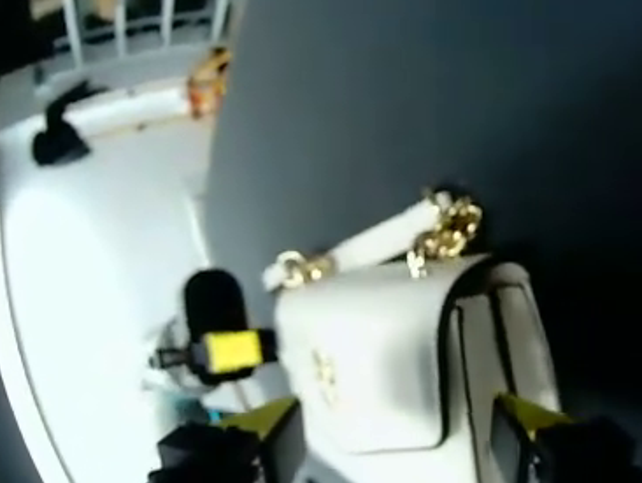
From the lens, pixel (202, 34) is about 321.5 cm away.
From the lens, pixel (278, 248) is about 40.5 cm away.
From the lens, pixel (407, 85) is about 16.0 cm away.
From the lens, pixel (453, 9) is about 12.2 cm away.
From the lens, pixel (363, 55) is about 18.3 cm away.
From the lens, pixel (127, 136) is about 275.8 cm away.
